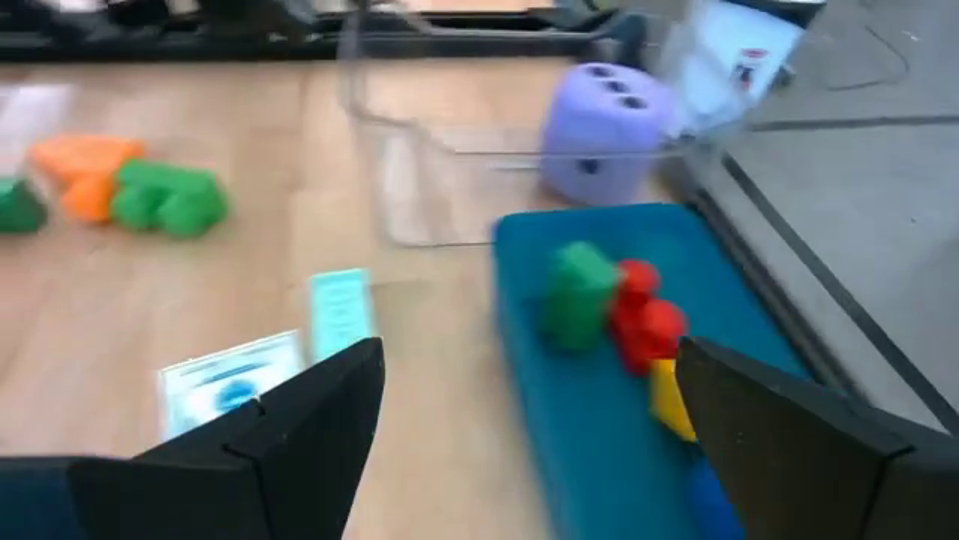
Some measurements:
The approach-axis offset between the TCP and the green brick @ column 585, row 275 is 0.138 m.
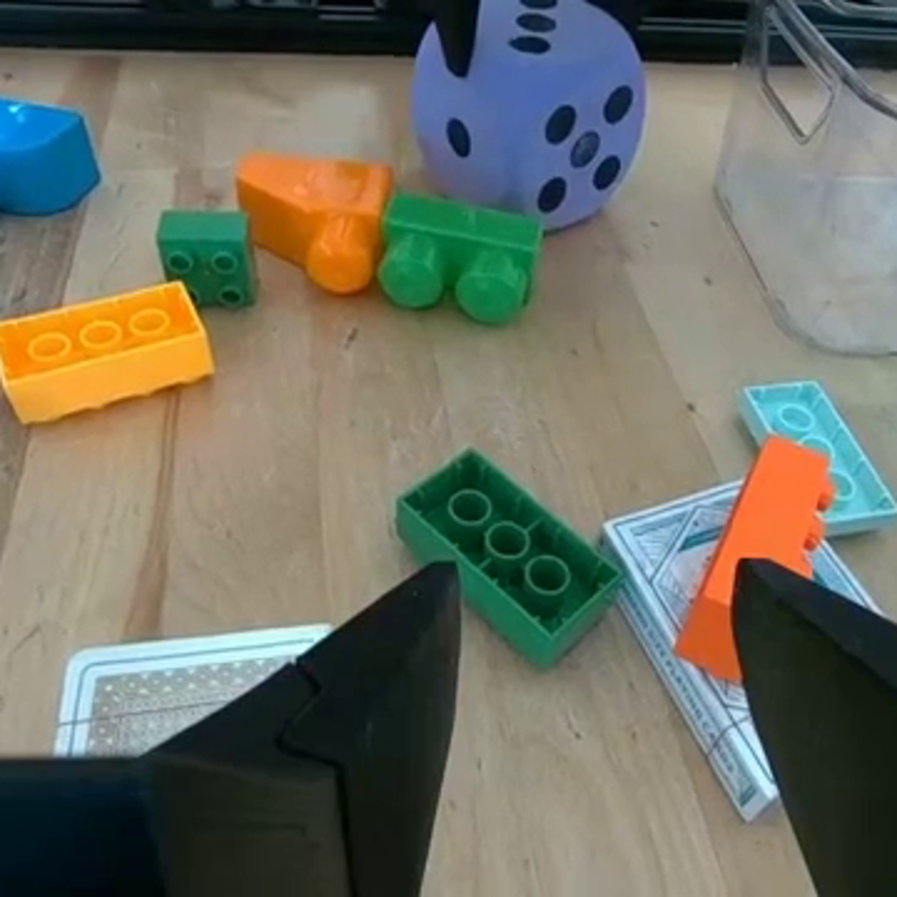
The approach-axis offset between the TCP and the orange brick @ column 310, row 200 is 0.240 m.
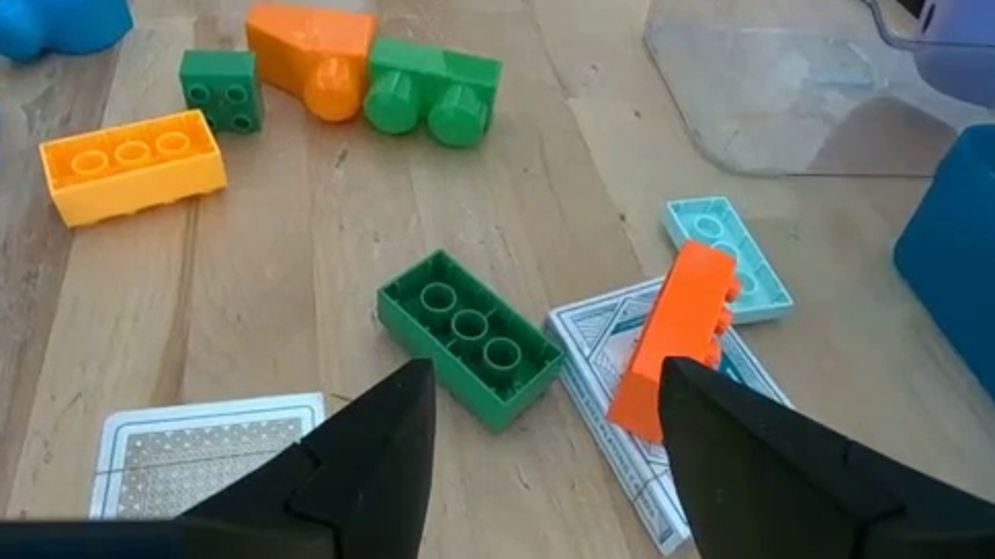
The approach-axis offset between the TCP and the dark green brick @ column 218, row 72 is 0.209 m.
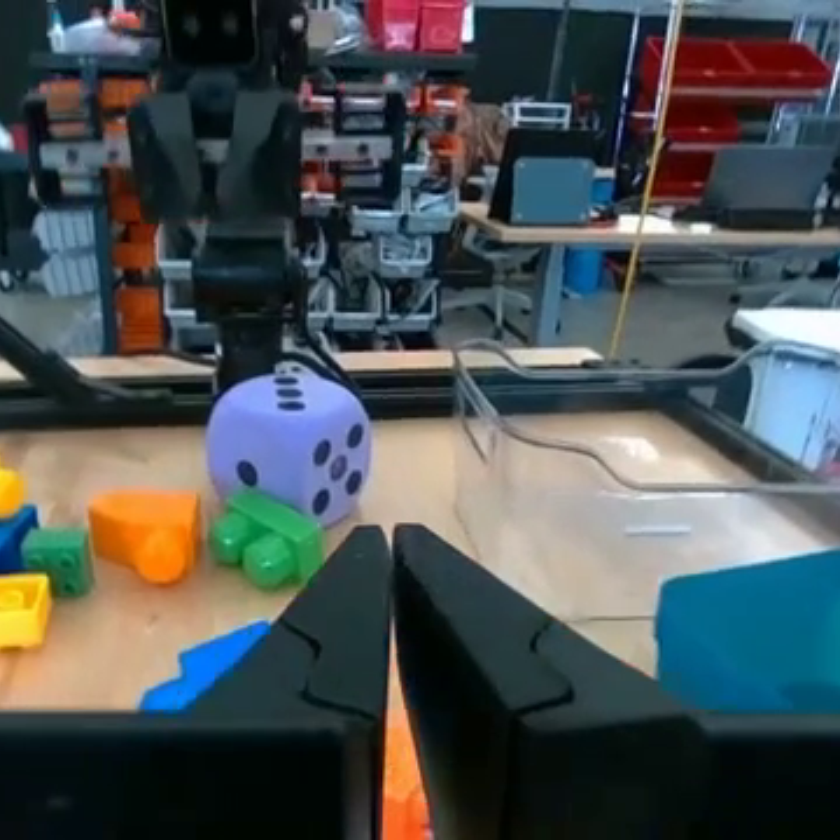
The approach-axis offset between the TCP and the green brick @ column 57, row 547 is 0.250 m.
